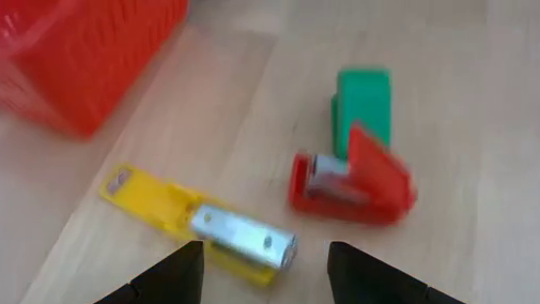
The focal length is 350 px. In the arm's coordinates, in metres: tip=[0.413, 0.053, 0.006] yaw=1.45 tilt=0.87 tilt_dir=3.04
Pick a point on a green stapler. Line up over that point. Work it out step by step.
Green stapler: at (361, 102)
Where the gripper would land: (264, 257)
Gap right in the image ~ 0.036 m
Gap up in the image ~ 0.053 m
Image right, in the arm's axes = (cos(yaw), sin(yaw)) = (cos(1.45), sin(1.45)) = (0.121, 0.993)
Image up, in the arm's axes = (-sin(yaw), cos(yaw)) = (-0.993, 0.121)
Move = gap right * image right + gap up * image up = 0.036 * (0.121, 0.993) + 0.053 * (-0.993, 0.121) = (-0.048, 0.042) m
Target = tip + move = (0.413, 0.053) + (-0.048, 0.042) = (0.365, 0.095) m
Distance to move = sqrt((-0.048)**2 + 0.042**2) = 0.064 m
Lined up before moving (within 0.02 m)? 0.064 >= 0.02, so no
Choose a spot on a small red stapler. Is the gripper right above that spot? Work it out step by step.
Small red stapler: at (353, 187)
Where the gripper would land: (264, 257)
Gap right in the image ~ 0.027 m
Gap up in the image ~ 0.017 m
Image right, in the arm's axes = (cos(yaw), sin(yaw)) = (cos(1.45), sin(1.45)) = (0.121, 0.993)
Image up, in the arm's axes = (-sin(yaw), cos(yaw)) = (-0.993, 0.121)
Move = gap right * image right + gap up * image up = 0.027 * (0.121, 0.993) + 0.017 * (-0.993, 0.121) = (-0.014, 0.029) m
Target = tip + move = (0.413, 0.053) + (-0.014, 0.029) = (0.399, 0.082) m
Distance to move = sqrt((-0.014)**2 + 0.029**2) = 0.032 m
Lined up (within 0.02 m)? 0.032 >= 0.02, so no
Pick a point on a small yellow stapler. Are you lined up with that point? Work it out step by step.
Small yellow stapler: at (198, 224)
Where the gripper would land: (264, 257)
Gap right in the image ~ -0.023 m
Gap up in the image ~ 0.013 m
Image right, in the arm's axes = (cos(yaw), sin(yaw)) = (cos(1.45), sin(1.45)) = (0.121, 0.993)
Image up, in the arm's axes = (-sin(yaw), cos(yaw)) = (-0.993, 0.121)
Move = gap right * image right + gap up * image up = -0.023 * (0.121, 0.993) + 0.013 * (-0.993, 0.121) = (-0.016, -0.021) m
Target = tip + move = (0.413, 0.053) + (-0.016, -0.021) = (0.397, 0.032) m
Distance to move = sqrt((-0.016)**2 + (-0.021)**2) = 0.026 m
Lined up (within 0.02 m)? 0.026 >= 0.02, so no
